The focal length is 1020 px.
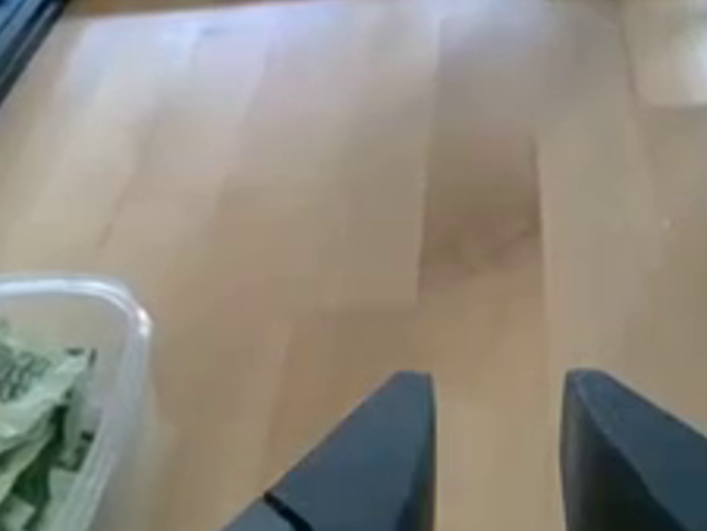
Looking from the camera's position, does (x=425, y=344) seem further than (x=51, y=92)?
No

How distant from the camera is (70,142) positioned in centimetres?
50.8

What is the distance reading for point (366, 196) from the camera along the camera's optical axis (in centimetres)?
44.2

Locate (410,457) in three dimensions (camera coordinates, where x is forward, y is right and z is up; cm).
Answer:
(8.3, 0.5, -1.6)

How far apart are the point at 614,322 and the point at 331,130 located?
0.179 m

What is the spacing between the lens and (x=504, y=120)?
0.470 m

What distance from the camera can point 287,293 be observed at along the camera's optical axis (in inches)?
15.83

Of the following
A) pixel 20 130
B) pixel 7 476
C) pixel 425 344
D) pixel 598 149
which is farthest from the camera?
pixel 20 130

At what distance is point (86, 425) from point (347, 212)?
0.501 ft

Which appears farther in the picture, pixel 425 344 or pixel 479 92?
pixel 479 92

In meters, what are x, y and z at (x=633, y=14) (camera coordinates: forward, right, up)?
(0.524, 0.146, 0.131)

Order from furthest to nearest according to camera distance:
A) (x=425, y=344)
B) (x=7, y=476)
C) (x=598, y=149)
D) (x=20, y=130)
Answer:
(x=20, y=130)
(x=598, y=149)
(x=425, y=344)
(x=7, y=476)

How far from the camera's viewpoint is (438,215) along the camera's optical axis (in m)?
0.425

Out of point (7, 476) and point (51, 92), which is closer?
point (7, 476)

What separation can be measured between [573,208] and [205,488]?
0.186 m

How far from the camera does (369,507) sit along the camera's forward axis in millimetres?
73

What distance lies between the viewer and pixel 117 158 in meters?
0.490

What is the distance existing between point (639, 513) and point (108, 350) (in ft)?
0.953

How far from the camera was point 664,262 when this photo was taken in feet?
1.257

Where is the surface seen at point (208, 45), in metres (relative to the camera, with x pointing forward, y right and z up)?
(0.563, -0.080, 0.122)

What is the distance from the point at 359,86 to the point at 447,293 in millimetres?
161

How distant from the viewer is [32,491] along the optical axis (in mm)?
312

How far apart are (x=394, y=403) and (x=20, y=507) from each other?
24.2cm
